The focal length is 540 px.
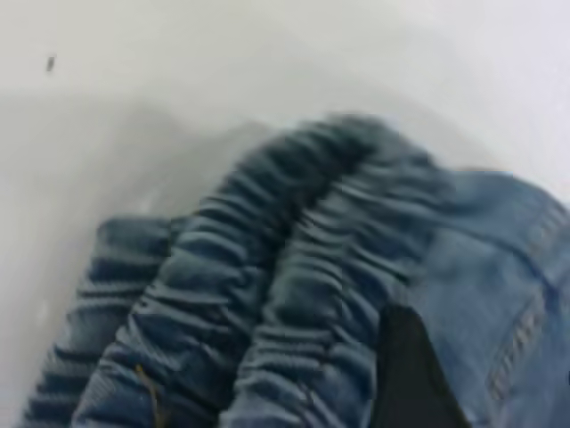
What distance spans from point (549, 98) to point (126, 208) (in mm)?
172

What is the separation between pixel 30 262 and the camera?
0.133m

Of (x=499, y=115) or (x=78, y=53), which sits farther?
(x=499, y=115)

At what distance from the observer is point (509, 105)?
211 millimetres

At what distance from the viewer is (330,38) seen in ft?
0.584

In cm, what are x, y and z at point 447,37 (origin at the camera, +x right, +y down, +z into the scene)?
(5.7, -6.7, 20.0)

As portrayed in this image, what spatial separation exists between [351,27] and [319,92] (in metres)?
0.027

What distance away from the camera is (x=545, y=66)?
0.729 ft

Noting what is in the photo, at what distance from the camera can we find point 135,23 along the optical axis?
15.1cm

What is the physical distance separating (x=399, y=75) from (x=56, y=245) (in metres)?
0.123

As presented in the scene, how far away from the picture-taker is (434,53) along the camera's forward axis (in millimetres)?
197

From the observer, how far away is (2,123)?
0.133m

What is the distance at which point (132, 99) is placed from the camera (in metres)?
0.148

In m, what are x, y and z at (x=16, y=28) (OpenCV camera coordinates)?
(-0.068, -0.048, 0.137)

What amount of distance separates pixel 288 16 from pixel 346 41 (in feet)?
0.071

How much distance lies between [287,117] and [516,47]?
0.351 ft

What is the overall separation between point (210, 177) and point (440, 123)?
0.088 m

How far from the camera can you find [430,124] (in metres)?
0.193

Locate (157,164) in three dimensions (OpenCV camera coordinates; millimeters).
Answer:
(-37, -15, 149)

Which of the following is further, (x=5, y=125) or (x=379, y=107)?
(x=379, y=107)

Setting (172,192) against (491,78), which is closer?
(172,192)
